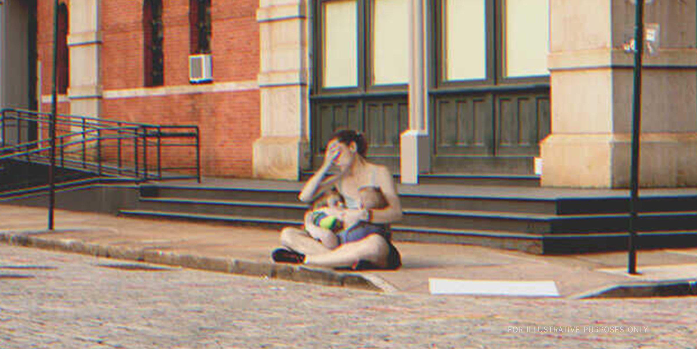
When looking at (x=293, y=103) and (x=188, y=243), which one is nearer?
(x=188, y=243)

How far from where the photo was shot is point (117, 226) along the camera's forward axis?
1548 centimetres

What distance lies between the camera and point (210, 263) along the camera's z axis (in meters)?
11.2

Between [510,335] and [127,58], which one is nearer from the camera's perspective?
[510,335]

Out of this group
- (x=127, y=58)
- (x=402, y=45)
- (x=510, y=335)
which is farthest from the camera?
(x=127, y=58)

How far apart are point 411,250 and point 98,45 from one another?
12.1 metres

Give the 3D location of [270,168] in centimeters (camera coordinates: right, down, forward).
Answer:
(-137, -10, 1864)

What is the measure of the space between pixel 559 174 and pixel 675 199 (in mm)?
1992

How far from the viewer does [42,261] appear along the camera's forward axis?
11.7 meters

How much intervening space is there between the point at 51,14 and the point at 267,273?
1487cm

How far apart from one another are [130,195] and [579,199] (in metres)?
8.07

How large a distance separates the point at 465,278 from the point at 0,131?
17.4 metres

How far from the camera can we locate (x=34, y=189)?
19.3 metres

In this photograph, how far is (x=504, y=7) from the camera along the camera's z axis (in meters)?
15.6

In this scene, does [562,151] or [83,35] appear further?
[83,35]

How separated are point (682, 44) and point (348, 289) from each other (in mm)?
7141

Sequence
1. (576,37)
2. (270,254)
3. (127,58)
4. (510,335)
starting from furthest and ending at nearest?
(127,58)
(576,37)
(270,254)
(510,335)

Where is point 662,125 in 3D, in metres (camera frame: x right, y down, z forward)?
(4.21, -0.65, 14.22)

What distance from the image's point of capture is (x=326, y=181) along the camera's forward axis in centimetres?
1009

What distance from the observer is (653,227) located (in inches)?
487

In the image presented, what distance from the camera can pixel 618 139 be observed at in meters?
13.8

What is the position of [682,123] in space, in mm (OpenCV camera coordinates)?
(4518, -686, 14344)

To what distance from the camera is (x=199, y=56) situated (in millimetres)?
20031
